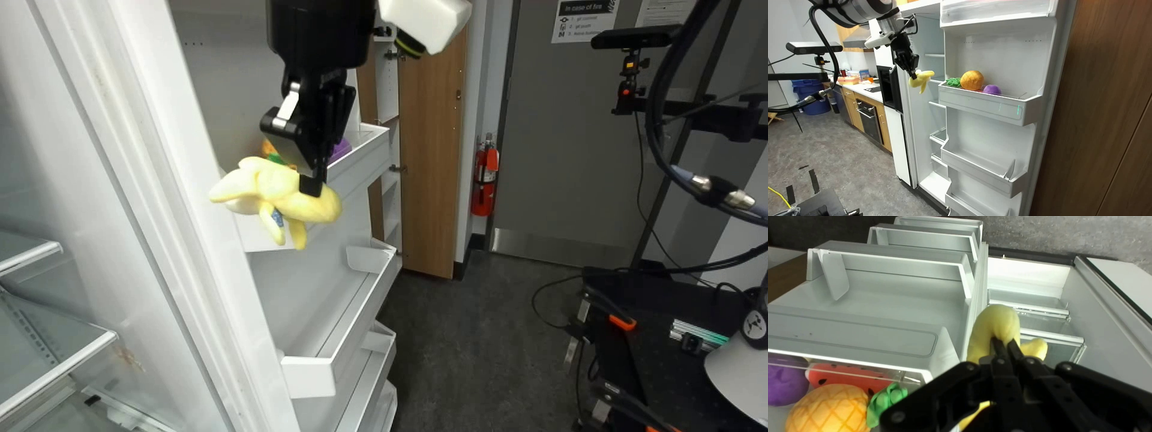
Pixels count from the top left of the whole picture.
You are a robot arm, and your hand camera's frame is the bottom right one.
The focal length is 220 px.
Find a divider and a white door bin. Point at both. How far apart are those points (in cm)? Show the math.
Divider: pixel (831, 275), depth ~ 59.6 cm
White door bin: pixel (899, 267), depth ~ 64.2 cm
Gap across the image ~ 17.5 cm
Depth gap = 64.2 - 59.6 = 4.6 cm
Total distance = sqrt(gap across the image**2 + depth gap**2) = sqrt(17.5**2 + 4.6**2) = 18.1 cm
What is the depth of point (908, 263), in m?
0.63
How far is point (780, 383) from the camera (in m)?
0.30
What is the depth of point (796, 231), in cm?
161.9
